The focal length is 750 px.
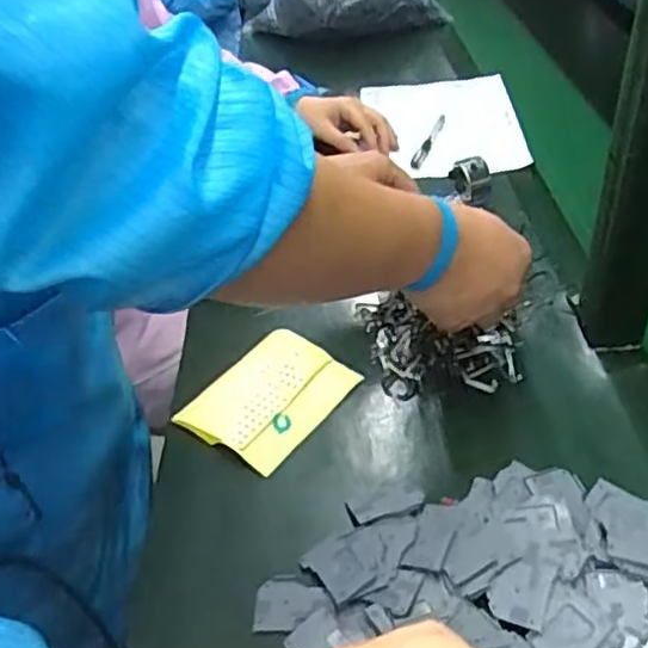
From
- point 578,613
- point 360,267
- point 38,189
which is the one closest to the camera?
point 38,189

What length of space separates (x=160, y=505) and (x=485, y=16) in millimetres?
1334

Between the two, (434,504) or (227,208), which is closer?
(227,208)

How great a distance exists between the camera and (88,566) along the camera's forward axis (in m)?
0.500

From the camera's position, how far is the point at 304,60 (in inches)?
57.87

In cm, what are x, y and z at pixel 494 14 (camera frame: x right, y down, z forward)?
(36.5, -66.0, 154.3)

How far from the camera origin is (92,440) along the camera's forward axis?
492 millimetres

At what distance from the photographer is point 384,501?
0.517m

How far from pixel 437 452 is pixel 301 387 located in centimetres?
11.9

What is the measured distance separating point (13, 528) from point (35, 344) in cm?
10.9

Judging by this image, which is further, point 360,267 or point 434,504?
point 434,504

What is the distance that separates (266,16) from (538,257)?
92.4cm

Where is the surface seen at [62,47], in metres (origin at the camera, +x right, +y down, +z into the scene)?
(-0.079, -0.084, 0.219)

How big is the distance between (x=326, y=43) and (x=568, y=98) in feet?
1.933

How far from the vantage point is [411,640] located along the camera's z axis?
24.0cm

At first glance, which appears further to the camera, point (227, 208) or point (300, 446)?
point (300, 446)

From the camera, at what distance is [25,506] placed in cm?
44.1

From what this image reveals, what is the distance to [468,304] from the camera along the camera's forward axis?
0.517 meters

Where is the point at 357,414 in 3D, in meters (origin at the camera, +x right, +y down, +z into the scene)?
(0.027, 0.071, 0.600)

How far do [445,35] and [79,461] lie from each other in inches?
49.62

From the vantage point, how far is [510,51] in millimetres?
1582

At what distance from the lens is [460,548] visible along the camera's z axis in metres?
0.477

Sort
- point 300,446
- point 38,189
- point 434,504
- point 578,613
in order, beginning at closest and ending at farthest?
point 38,189 < point 578,613 < point 434,504 < point 300,446
